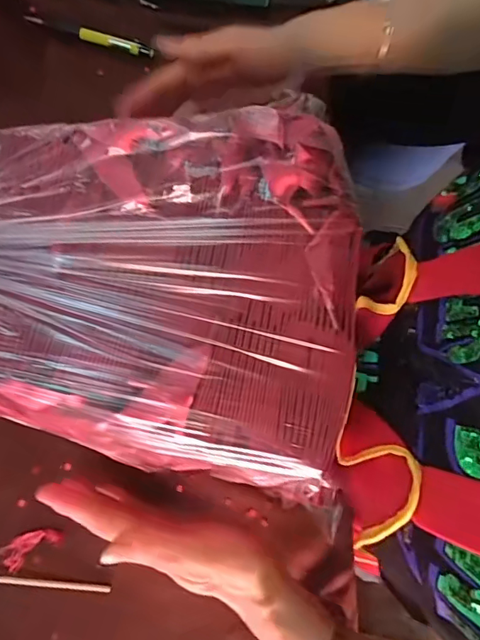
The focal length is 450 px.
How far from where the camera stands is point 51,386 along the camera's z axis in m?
0.23

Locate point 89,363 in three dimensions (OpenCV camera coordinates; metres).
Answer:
(-0.079, 0.022, 0.235)

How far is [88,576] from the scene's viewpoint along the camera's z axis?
360 mm

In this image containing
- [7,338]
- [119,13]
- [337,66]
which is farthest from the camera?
[119,13]

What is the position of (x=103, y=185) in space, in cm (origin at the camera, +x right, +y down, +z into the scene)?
(-7.9, -7.8, 24.8)

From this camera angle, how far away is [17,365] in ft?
0.75

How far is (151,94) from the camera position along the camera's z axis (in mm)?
322

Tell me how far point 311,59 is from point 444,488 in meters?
0.29

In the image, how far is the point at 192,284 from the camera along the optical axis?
0.810 ft

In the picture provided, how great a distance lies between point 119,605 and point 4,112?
0.45 m

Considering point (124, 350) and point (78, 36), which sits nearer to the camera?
point (124, 350)

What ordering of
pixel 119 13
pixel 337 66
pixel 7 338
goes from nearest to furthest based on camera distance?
pixel 7 338 < pixel 337 66 < pixel 119 13

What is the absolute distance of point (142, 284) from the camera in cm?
24.4

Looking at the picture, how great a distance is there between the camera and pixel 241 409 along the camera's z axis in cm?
24.3

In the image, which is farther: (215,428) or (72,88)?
(72,88)

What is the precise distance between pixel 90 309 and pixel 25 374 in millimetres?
46

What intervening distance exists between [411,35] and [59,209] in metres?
0.28

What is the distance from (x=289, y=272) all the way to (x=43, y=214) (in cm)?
14.3

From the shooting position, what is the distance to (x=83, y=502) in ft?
0.94

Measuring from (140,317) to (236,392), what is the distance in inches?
2.54

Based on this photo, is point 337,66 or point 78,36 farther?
point 78,36

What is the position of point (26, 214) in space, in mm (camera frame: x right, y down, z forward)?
(-121, -60, 241)

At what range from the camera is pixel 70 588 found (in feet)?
1.17
